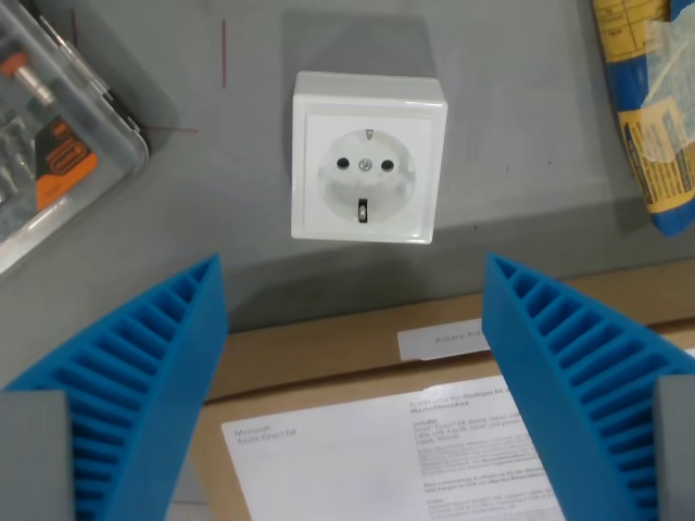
What's the distance from my viewpoint to point (273, 150) (cm)? No need to be exact. Reply in plain English.
It's 31 cm away.
Which has more distance from the camera: point (99, 464) or point (30, 242)? Reply in plain English.
Point (30, 242) is more distant.
Along the viewing direction, how far away is point (453, 182) (cm)? No need to be exact. Reply in plain English.
32 cm.
How far apart, point to point, are point (273, 150) and point (367, 396) (cm)? No need to be exact. Reply in plain English.
Looks like 12 cm.
Let me know whether point (368, 56) is farther from the camera than 10 cm. True or false?
true
